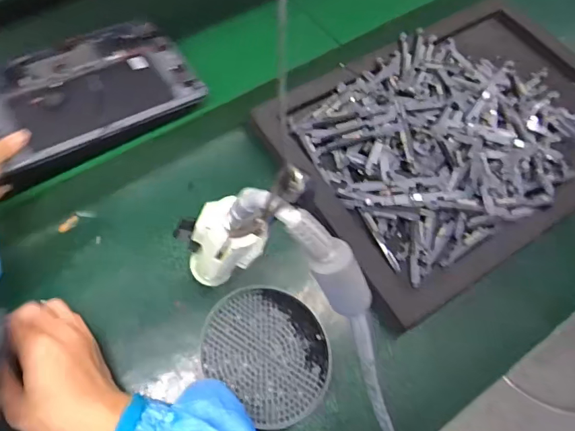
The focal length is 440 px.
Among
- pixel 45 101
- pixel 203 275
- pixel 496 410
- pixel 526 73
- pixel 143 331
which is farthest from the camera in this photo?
pixel 496 410

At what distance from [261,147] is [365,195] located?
0.13m

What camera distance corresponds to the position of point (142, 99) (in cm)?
49.9

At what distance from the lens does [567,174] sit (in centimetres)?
54.3

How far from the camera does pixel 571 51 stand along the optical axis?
0.85 metres

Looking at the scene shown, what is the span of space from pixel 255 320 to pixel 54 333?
0.18m

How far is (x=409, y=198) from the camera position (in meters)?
0.47

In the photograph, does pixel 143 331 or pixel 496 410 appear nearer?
pixel 143 331

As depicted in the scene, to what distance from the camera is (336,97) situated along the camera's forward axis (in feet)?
1.70

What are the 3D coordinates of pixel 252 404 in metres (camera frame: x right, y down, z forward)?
(-0.033, 0.159, 0.402)

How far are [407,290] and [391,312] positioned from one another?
29mm

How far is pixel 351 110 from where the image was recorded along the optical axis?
50.6 cm

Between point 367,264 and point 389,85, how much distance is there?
0.21 m

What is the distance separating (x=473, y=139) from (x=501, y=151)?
0.107 ft

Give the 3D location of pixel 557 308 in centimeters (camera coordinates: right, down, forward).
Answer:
(23.7, 7.9, 45.5)

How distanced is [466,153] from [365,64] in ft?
0.53

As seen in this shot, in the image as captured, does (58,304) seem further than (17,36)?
No

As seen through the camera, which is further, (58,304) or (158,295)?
(158,295)

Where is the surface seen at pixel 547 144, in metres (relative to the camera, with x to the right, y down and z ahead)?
(0.275, -0.081, 0.523)

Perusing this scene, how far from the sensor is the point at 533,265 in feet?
1.54

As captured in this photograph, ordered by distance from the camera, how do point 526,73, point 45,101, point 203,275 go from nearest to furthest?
point 203,275 < point 45,101 < point 526,73

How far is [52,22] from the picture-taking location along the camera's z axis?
0.59 metres

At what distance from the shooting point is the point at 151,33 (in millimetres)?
543
